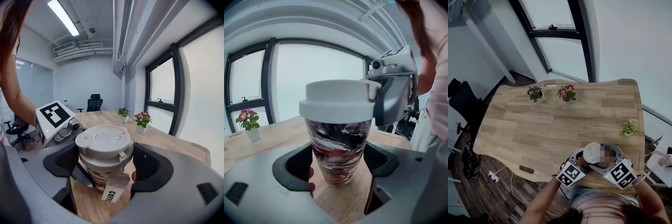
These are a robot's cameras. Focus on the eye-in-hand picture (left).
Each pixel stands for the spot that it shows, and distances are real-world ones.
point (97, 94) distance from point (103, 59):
1.58 m
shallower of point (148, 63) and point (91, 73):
point (148, 63)
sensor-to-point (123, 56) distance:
1.33 m
